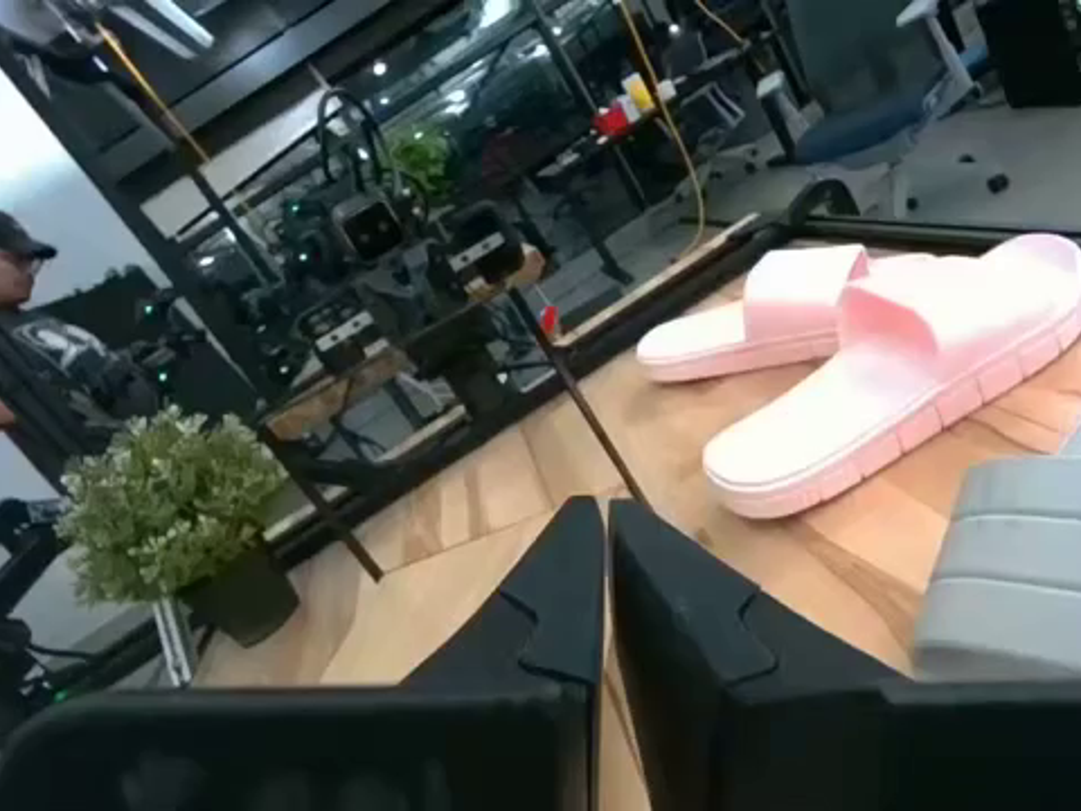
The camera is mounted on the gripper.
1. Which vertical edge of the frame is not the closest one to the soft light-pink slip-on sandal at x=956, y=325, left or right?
left
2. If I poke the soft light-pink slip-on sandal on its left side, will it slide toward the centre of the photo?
no
